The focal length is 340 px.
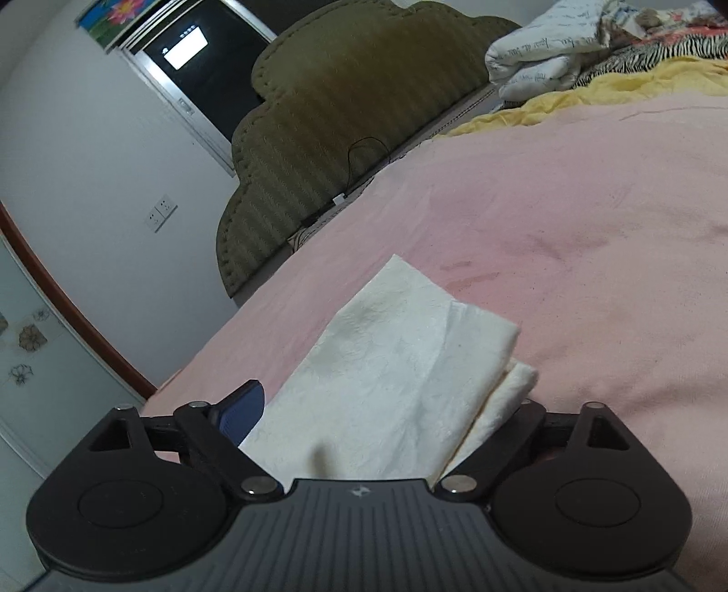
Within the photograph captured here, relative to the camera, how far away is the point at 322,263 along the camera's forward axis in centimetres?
44.9

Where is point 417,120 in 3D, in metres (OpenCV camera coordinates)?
(0.222, -0.779, 1.259)

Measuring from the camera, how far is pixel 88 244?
1267 mm

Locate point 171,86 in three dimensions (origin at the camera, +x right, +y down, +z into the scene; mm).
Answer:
(-902, -1026, 1140)

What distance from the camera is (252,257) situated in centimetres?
139.7

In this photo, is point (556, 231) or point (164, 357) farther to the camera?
point (164, 357)

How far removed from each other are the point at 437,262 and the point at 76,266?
189.2cm

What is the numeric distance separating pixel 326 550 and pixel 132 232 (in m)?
1.718

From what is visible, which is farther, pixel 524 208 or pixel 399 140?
pixel 399 140

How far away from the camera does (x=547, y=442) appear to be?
7.4cm

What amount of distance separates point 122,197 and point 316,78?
1043mm

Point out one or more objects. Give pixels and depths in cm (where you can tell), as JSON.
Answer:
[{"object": "yellow cloth", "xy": [614, 86], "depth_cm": 23.2}, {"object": "window", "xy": [204, 59]}]

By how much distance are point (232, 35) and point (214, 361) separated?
1540 mm

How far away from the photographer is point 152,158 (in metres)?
1.221

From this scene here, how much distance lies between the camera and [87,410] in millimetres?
1113

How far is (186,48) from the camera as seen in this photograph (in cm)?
109.4

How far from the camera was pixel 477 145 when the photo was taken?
0.360m
